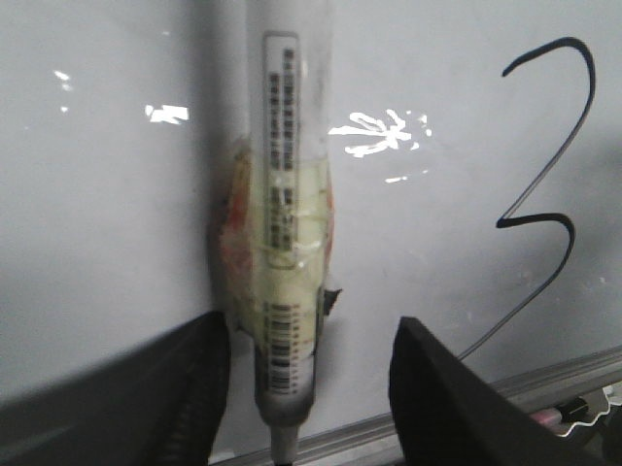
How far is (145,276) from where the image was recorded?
115 mm

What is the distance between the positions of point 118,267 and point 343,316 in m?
0.071

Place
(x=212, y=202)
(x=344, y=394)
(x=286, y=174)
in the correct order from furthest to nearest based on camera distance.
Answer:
(x=344, y=394) > (x=212, y=202) > (x=286, y=174)

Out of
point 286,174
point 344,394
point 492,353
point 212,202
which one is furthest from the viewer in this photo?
point 492,353

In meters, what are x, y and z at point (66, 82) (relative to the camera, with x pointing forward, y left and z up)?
(0.095, 0.048, 0.026)

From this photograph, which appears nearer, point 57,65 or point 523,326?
point 57,65

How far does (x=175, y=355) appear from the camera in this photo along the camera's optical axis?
0.090 metres

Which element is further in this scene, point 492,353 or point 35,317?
point 492,353

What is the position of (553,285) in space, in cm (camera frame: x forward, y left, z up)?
(20.2, -10.1, -3.0)

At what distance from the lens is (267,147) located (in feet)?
0.298

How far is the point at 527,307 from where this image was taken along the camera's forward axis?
0.198 meters

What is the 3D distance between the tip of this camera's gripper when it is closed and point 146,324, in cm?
4.1

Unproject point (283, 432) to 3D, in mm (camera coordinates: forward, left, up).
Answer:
(132, 8, -60)

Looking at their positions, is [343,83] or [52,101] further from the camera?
[343,83]

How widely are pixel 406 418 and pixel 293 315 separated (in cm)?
3.2

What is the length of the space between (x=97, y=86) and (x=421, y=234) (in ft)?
0.339

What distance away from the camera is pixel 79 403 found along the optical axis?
11.7cm

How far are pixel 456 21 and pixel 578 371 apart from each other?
19.0 cm

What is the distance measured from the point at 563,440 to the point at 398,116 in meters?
0.091

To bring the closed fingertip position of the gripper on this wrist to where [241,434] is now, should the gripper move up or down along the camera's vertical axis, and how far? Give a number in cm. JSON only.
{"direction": "down", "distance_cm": 3.3}

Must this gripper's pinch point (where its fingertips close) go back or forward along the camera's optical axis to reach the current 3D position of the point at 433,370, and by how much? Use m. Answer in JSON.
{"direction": "back", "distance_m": 0.028}

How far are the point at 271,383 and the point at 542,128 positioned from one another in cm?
12.4

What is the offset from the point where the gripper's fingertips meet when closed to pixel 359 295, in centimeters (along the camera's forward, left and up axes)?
(3.6, -1.6, 0.7)

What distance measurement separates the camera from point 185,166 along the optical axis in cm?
11.0

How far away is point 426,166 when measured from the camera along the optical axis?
0.482 feet

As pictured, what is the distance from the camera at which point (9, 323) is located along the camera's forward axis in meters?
0.106

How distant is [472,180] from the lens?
158 millimetres
